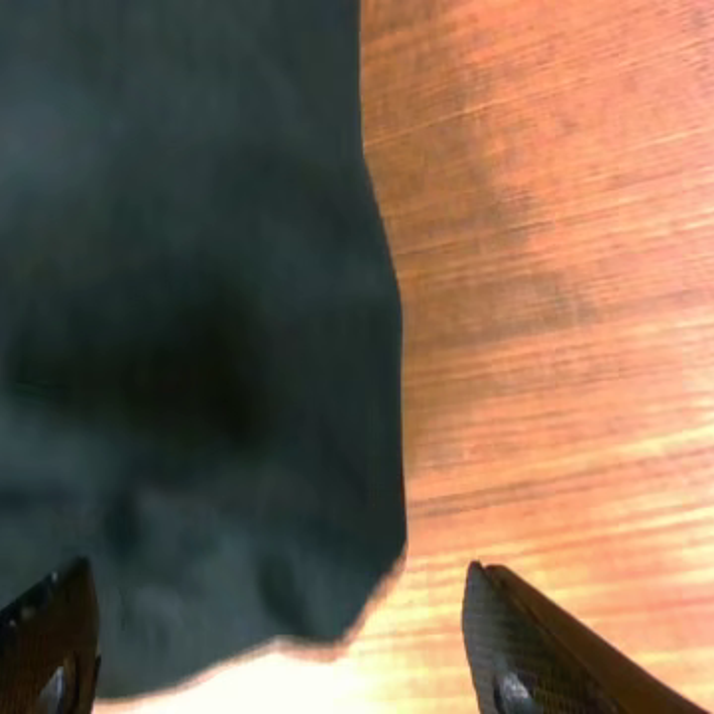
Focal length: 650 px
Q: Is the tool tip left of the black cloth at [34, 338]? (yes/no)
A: no
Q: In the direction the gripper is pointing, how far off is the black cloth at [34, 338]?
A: 6.9 centimetres
